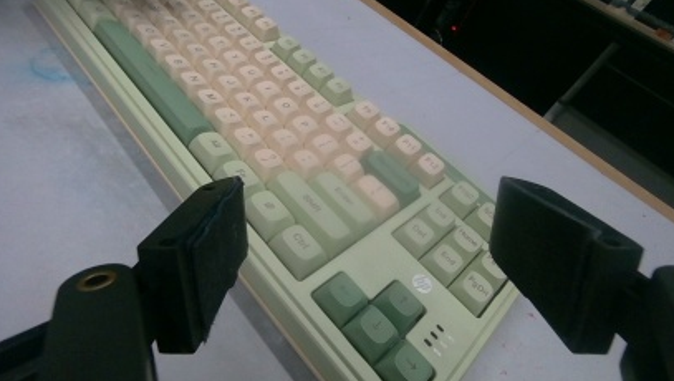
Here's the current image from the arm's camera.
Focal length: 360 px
Input: Estimate the distance from the camera to the surface at (451, 192).
A: 210 millimetres
B: 400 millimetres
C: 110 millimetres
D: 58 millimetres
Output: A
Input: Guess how far the surface at (583, 183) is from the lens.
A: 203 millimetres
B: 358 millimetres
Output: B
Input: I want to know how far the surface at (434, 183) is from the camera.
A: 129 millimetres
B: 218 millimetres
C: 368 millimetres
Output: B
Input: Is the surface at (442, 310) at a shallower depth than the surface at (651, 163)?
A: No
B: Yes
Output: B
Input: Tell me the distance from the viewpoint to the surface at (620, 146).
A: 824 millimetres
B: 1402 millimetres
Output: B
